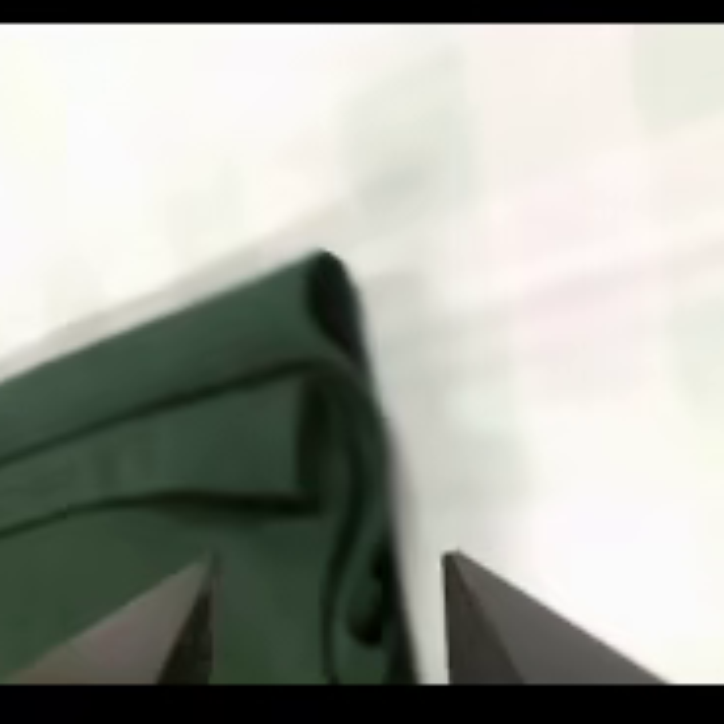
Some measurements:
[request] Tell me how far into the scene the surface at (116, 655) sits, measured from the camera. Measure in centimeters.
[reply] Estimated at 13.6 cm.
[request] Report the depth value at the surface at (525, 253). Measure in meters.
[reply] 0.234 m from the camera.
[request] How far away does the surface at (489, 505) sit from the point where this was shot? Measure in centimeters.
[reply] Estimated at 25.1 cm.
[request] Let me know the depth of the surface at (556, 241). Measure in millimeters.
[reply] The depth is 229 mm.
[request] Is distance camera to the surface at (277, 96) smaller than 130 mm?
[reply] No
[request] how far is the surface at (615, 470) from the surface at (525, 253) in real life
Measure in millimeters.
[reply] It comes to 59 mm.
